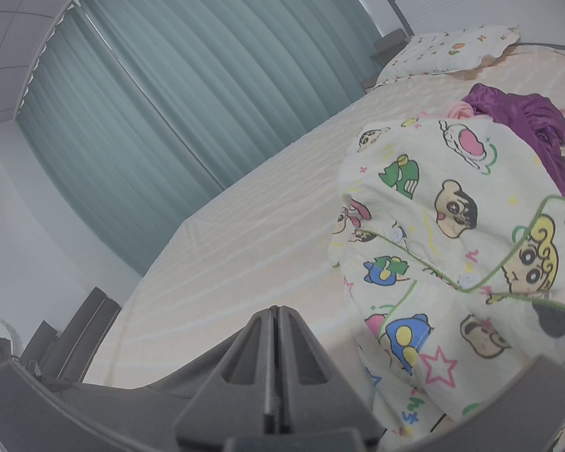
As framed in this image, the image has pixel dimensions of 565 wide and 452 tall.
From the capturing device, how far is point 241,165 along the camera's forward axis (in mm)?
1391

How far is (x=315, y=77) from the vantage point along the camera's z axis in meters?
1.092

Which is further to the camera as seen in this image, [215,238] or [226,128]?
[226,128]

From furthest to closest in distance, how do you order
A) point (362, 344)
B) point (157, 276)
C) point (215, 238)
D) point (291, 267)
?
point (157, 276), point (215, 238), point (291, 267), point (362, 344)

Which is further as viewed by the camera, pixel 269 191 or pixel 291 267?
pixel 269 191

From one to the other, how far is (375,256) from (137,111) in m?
1.746

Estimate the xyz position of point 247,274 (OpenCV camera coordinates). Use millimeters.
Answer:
(-64, 90, 346)

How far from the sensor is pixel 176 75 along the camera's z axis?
98.6cm

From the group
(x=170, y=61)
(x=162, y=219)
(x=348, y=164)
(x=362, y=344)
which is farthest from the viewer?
(x=162, y=219)

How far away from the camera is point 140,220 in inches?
62.58

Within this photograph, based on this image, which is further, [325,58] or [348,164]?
[325,58]

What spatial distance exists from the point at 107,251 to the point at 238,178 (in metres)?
1.813

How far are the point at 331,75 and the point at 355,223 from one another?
138.6cm

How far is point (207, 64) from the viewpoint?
976mm

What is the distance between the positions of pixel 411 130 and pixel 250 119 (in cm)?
130.2

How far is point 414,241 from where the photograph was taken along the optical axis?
0.150 m

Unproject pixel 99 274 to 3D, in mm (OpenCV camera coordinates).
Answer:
(-1958, 570, 1508)

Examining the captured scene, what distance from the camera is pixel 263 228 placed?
17.50 inches

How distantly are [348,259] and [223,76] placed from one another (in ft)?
4.660

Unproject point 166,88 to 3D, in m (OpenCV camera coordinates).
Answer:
(-0.827, -0.984, 1.022)

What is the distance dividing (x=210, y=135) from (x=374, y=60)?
4.463 feet

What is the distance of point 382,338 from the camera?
120mm

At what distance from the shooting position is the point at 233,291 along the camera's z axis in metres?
0.331
